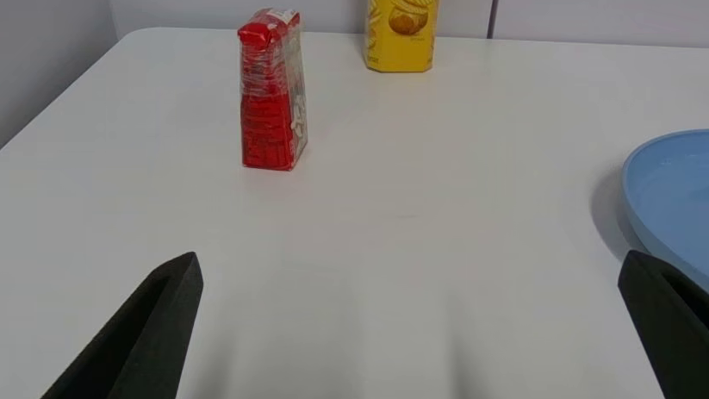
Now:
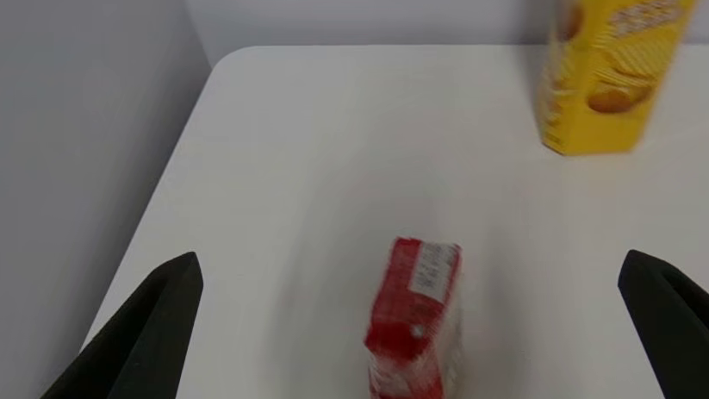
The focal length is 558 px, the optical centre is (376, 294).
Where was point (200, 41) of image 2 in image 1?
[113, 21]
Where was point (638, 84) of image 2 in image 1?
[419, 11]
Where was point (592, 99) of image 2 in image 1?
[392, 22]
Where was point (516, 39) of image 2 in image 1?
[351, 29]
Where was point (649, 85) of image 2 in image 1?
[425, 13]
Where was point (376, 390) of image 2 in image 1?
[243, 108]
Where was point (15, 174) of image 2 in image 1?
out of view
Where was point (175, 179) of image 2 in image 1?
[91, 77]
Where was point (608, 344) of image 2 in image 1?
[406, 137]
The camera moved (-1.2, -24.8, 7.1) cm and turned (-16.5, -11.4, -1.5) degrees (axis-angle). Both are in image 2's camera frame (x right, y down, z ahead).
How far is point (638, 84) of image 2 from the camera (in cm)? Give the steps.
Match in image 1: (419, 11)
Lens distortion: small
With the camera's turn undone = (419, 11) rotated by (16.5, 11.4, 1.5) degrees = (571, -251)
Shift in y = -251 - 84 = -335 px
Pixels from centre = -251 - 294 = -545 px
Depth = (focal length × move down - pixels from centre × move ahead) / shift = (558 × (-24.8) - (-545) × 7.1) / (-335) = (-13838.4 - (-3869.5)) / (-335) = -9968.9 / (-335) = 29.8 cm
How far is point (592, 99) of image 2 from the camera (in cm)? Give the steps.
Match in image 1: (392, 22)
Lens distortion: small
With the camera's turn undone = (392, 22) rotated by (16.5, 11.4, 1.5) degrees = (534, -229)
Shift in y = -229 - 99 = -328 px
Pixels from centre = -229 - 294 = -523 px
Depth = (focal length × move down - pixels from centre × move ahead) / shift = (558 × (-24.8) - (-523) × 7.1) / (-328) = (-13838.4 - (-3713.3)) / (-328) = -10125.1 / (-328) = 30.9 cm
